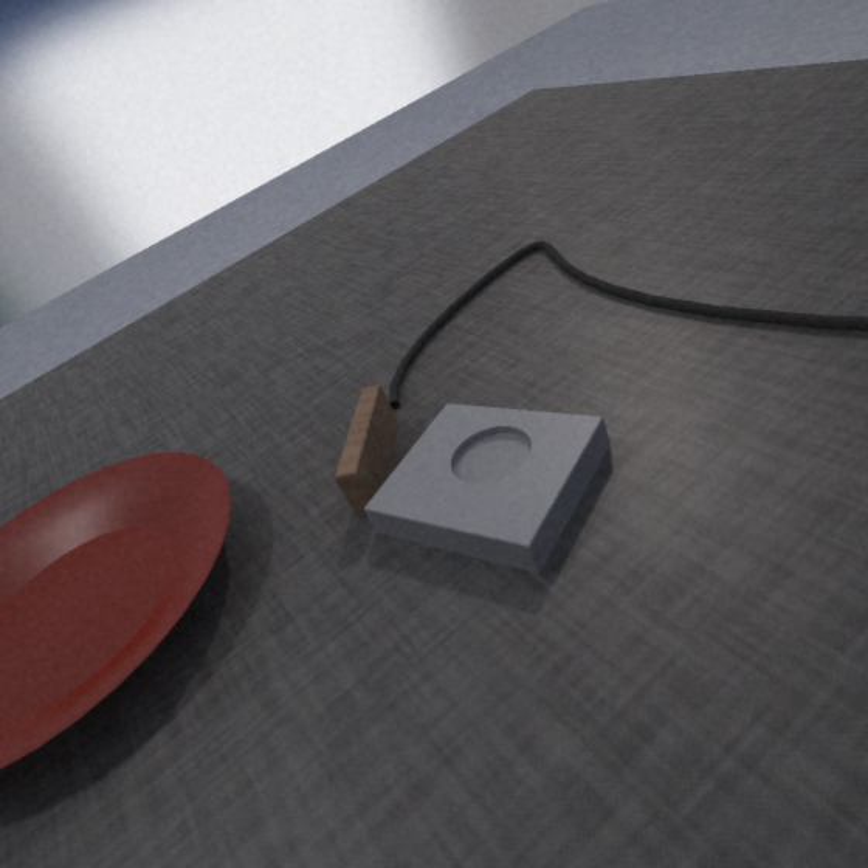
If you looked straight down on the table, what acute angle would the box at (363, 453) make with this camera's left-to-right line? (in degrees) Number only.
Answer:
84
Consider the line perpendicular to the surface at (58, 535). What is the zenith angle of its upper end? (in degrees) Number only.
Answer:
23
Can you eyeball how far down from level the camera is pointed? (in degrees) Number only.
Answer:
35
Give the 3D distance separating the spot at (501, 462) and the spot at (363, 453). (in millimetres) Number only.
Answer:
69
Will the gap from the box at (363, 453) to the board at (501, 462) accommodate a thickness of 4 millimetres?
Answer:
yes
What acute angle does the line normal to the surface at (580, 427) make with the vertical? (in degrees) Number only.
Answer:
0
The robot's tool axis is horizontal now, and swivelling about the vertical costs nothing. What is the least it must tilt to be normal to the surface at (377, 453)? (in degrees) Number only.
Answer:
0
